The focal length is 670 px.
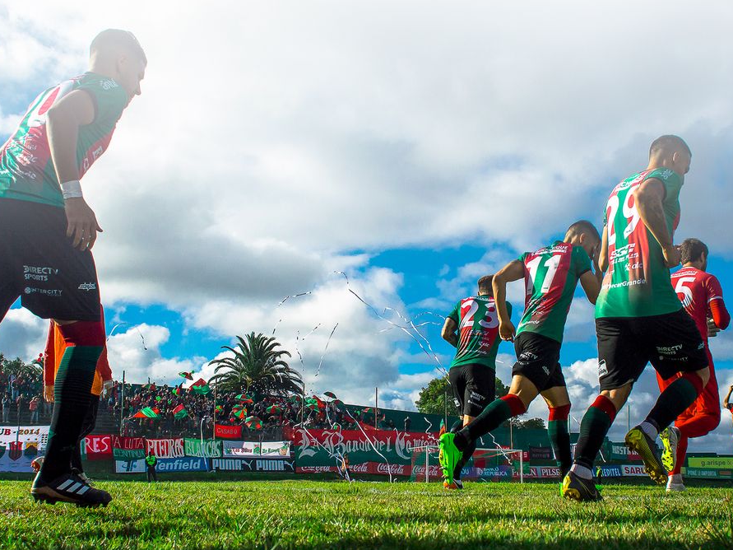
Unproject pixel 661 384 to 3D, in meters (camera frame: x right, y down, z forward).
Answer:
(2.44, 0.91, 5.65)

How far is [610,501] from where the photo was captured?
4.75 m

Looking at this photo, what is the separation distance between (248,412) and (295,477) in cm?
915

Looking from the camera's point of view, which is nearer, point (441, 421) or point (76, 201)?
point (76, 201)

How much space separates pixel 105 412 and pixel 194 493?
86.0 ft

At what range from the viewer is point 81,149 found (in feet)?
12.2

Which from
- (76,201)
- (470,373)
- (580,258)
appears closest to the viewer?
(76,201)

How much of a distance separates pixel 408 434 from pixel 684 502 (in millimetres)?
26551

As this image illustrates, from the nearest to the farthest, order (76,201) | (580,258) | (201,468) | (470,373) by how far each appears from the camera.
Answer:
1. (76,201)
2. (580,258)
3. (470,373)
4. (201,468)

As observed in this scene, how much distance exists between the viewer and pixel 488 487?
28.4 ft

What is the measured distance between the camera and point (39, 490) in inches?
132

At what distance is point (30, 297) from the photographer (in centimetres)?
327

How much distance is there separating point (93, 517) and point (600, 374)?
3.66m

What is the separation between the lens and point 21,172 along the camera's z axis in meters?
3.40

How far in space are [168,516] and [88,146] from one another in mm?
2072

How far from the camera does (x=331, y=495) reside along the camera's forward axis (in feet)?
19.2

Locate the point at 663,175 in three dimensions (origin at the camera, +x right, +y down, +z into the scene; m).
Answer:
(2.18, -0.72, 5.06)

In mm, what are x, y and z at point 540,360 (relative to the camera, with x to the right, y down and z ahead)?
(1485, 731, 5793)

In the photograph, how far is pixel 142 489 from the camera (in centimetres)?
698

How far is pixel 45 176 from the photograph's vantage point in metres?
3.45

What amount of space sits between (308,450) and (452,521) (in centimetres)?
2535

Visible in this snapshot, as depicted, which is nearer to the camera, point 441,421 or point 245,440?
point 245,440

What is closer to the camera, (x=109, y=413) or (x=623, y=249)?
(x=623, y=249)
